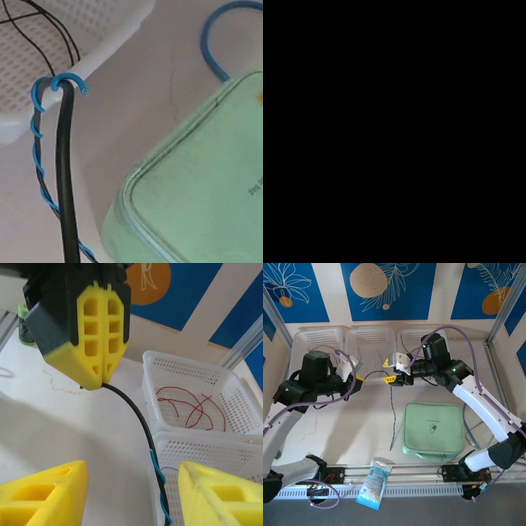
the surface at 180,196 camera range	0.393 meters.
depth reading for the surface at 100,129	0.524 meters.
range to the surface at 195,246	0.369 meters.
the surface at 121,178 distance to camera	0.492 meters.
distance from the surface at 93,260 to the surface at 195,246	0.115 meters.
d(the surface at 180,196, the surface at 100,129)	0.163 meters.
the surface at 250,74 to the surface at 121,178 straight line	0.177 meters.
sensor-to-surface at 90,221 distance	0.454 meters.
